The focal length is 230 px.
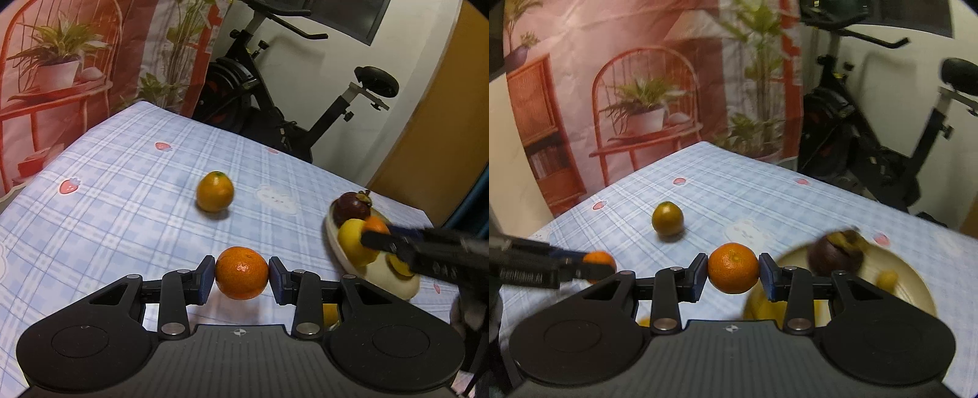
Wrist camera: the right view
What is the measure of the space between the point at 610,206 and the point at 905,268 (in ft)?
1.440

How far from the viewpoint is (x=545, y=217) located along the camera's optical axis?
2.413 ft

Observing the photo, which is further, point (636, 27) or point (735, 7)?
point (735, 7)

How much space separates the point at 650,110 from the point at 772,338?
85.0cm

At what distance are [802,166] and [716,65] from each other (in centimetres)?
75.1

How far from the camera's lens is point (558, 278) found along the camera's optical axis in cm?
12.2

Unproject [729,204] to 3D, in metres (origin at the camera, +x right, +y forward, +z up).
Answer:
(-0.004, 0.346, -0.003)

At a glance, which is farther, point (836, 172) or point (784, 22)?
point (836, 172)

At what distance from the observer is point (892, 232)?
0.868 feet

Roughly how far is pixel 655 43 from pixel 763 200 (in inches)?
27.16

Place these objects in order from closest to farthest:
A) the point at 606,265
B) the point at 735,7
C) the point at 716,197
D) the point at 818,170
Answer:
the point at 606,265, the point at 716,197, the point at 735,7, the point at 818,170

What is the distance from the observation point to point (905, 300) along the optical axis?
16.7 cm

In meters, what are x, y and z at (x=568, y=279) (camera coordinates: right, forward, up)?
(-0.125, 0.134, -0.059)

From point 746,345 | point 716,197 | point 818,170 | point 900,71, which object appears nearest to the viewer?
point 746,345

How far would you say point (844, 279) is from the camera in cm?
8.0

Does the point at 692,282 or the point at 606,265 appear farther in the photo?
the point at 606,265

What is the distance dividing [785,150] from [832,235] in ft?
3.140

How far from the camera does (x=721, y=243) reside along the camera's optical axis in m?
0.279

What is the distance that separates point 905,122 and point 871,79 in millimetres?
290

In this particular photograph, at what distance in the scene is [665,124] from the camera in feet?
2.631

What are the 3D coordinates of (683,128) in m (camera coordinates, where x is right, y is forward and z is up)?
(-0.190, 0.840, 0.288)

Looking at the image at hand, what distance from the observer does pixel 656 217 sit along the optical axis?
0.274m

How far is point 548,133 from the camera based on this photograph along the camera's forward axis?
592 millimetres
